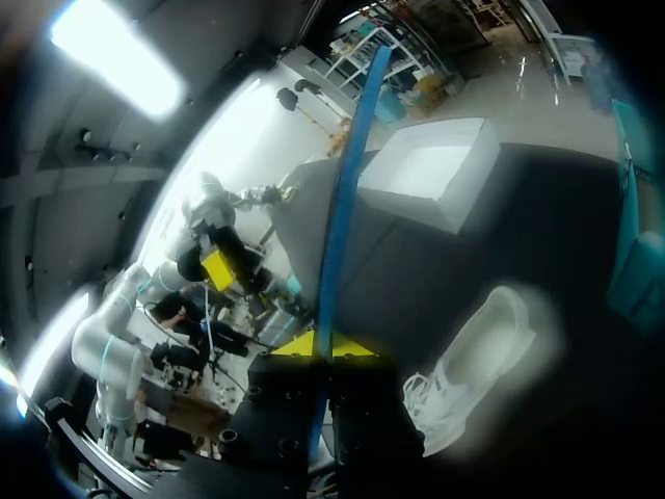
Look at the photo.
Depth comparison of the spot at pixel (470, 399) and the spot at pixel (228, 366): the farther is the spot at pixel (228, 366).
The Euclidean distance from the spot at pixel (471, 396) to the spot at pixel (409, 208) measures 416 millimeters.
The distance from the camera to the spot at pixel (360, 216) is 747 millimeters.
In this image, the depth of the spot at pixel (409, 208) is roughly 482 millimeters.
